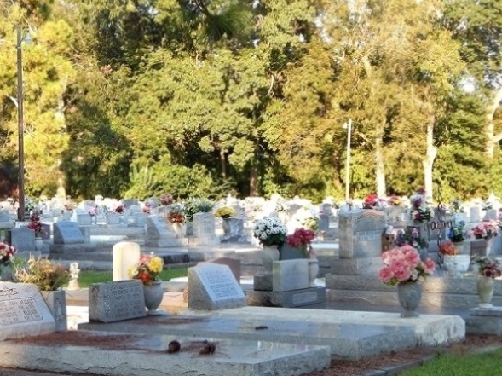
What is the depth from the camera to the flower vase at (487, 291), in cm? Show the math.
Edges: (485, 276), (483, 307)
Actual size parallel to the image plane ≈ 36.3 cm
Size in the image = √((485 − 483)² + (307 − 276)²) = 31 px
Focal length ≈ 1040 px
Depth = focal length × actual size / size in the image = 1040 × 36.3 / 31 = 1217.8 cm
